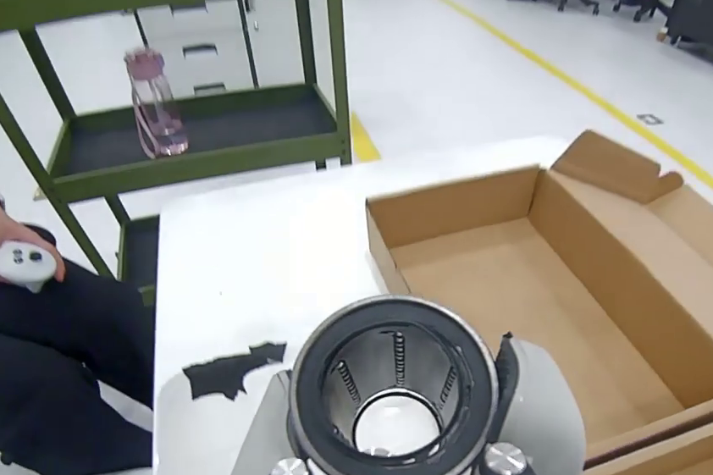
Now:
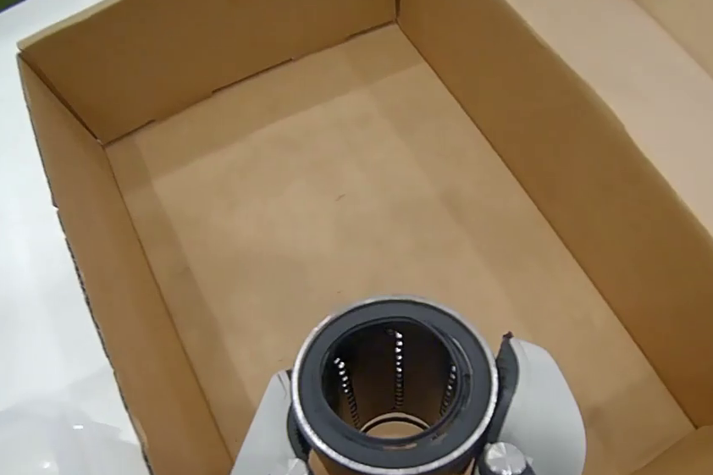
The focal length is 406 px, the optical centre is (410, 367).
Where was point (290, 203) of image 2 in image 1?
[473, 291]
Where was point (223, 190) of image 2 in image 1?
[437, 280]
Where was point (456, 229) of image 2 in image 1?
[560, 312]
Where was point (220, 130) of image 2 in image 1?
[435, 254]
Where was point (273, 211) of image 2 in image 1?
[464, 293]
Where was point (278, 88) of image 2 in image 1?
[465, 239]
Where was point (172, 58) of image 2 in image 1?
[422, 218]
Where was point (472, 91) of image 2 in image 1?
[569, 251]
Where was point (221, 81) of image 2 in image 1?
[438, 231]
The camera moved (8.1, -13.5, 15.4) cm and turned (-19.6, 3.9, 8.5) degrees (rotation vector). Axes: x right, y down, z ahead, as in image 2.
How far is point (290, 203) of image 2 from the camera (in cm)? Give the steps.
Match in image 1: (473, 291)
Lens distortion: small
With the camera's turn undone = (473, 291) rotated by (19.6, -3.9, -8.5) degrees = (427, 124)
Disparity in x = 427 - 290 = 137 px
Pixels from centre = 427 - 410 = 17 px
Depth = (focal length * move right - pixels from centre * move ahead) / disparity = (406 * 8.1 - 17 * 15.4) / 137 = (3288.6 - 261.8) / 137 = 3026.8 / 137 = 22.1 cm
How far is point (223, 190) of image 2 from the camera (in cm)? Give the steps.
Match in image 1: (437, 280)
Lens distortion: small
With the camera's turn undone = (437, 280) rotated by (19.6, -3.9, -8.5) degrees = (385, 116)
Disparity in x = 385 - 223 = 162 px
Pixels from centre = 385 - 410 = -25 px
Depth = (focal length * move right - pixels from centre * move ahead) / disparity = (406 * 8.1 - (-25) * 15.4) / 162 = (3288.6 - (-385)) / 162 = 3673.6 / 162 = 22.7 cm
